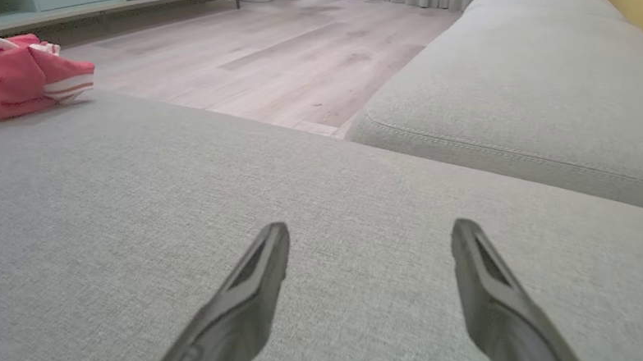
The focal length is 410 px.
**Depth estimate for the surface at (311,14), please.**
~294.7 cm.

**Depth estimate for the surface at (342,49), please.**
~213.0 cm.

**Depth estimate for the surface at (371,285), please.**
~20.9 cm.

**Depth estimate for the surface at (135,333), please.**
~18.9 cm.

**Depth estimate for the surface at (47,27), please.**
~231.3 cm.

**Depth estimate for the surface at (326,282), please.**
~21.1 cm.

